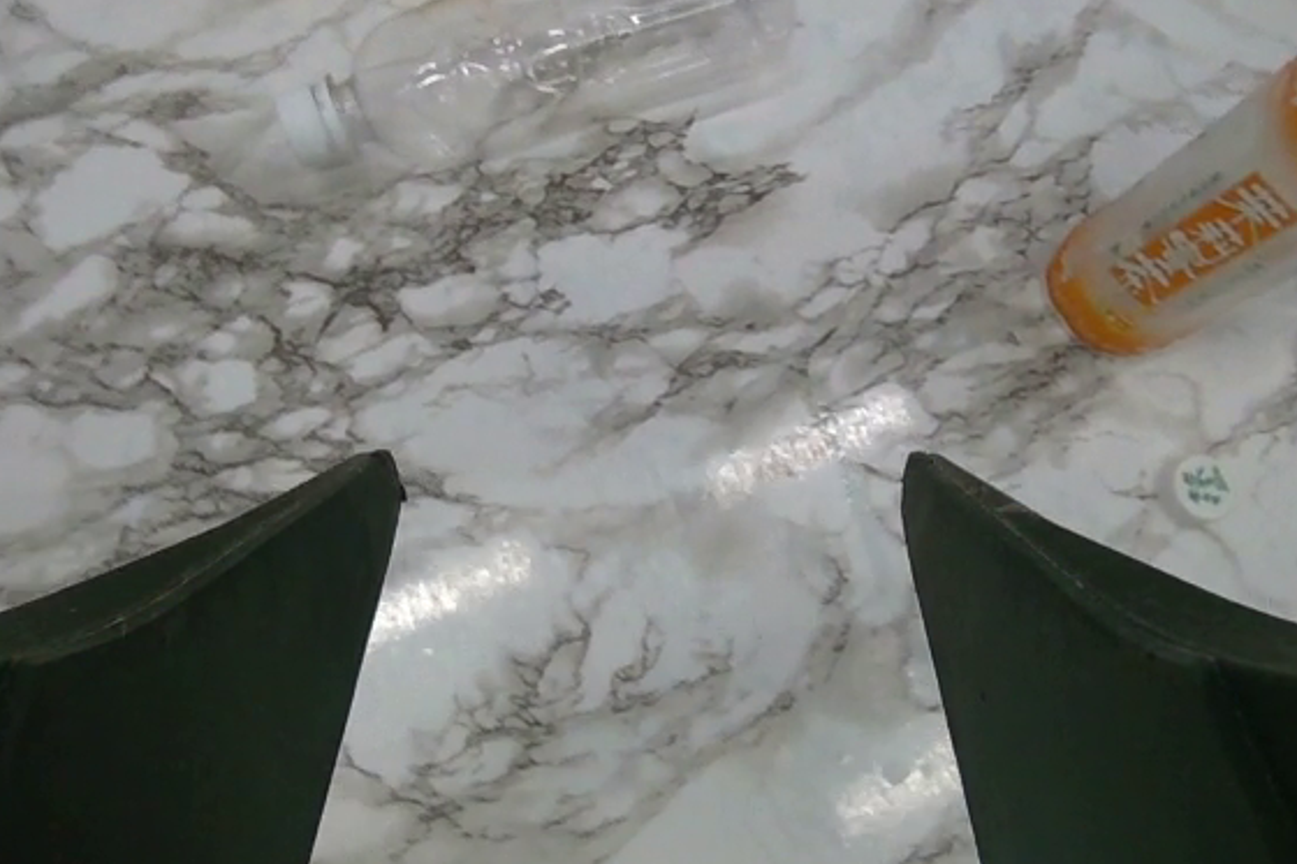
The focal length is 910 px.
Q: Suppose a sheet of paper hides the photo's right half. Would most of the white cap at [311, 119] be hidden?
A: no
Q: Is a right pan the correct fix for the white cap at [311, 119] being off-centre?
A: no
